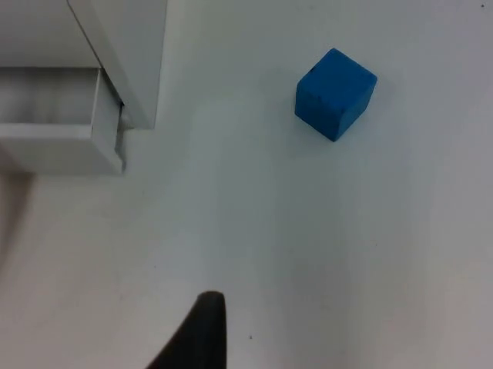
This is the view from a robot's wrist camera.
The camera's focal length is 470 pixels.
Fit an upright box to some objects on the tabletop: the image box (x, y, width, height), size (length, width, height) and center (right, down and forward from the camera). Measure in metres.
- blue cube: [295, 48, 82, 93], [0.053, 0.053, 0.052], [0.080, -0.076, 0.431] m

